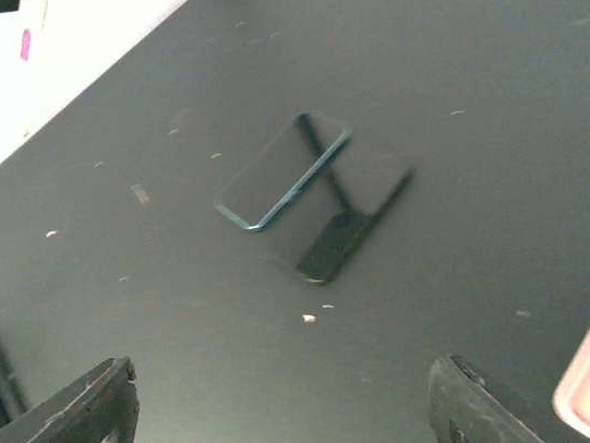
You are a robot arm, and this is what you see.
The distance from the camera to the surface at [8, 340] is 439 millimeters.
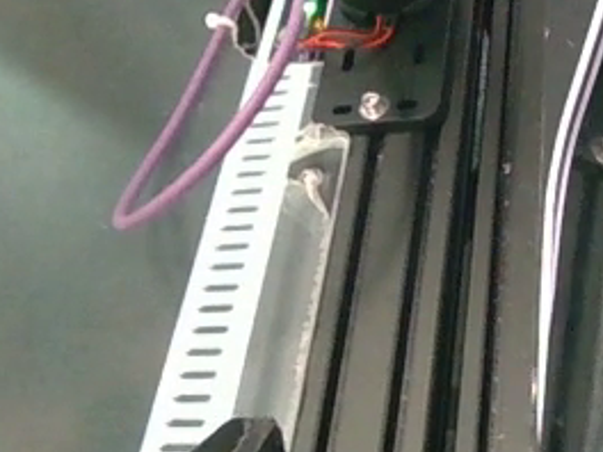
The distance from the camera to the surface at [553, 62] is 450 millimeters.
